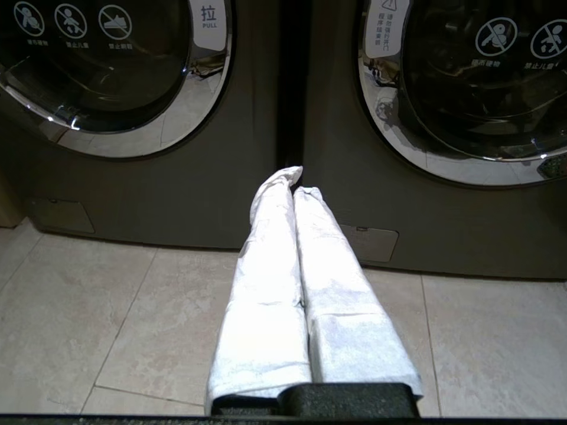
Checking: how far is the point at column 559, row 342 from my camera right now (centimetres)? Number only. 88.8
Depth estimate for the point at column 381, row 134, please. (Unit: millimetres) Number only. 729
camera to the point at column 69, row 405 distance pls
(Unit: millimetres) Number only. 752
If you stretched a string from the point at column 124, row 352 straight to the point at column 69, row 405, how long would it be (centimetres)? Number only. 14.4
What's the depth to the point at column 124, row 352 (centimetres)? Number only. 83.8
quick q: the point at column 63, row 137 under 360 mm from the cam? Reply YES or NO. NO
